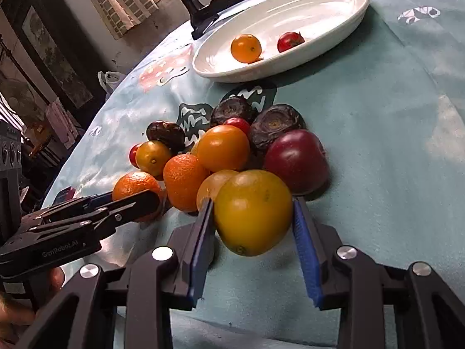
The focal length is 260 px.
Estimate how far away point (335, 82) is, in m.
0.21
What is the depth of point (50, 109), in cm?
157.3
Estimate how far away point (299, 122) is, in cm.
18.4
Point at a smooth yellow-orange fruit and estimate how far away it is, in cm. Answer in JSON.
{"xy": [253, 210], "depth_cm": 10.3}
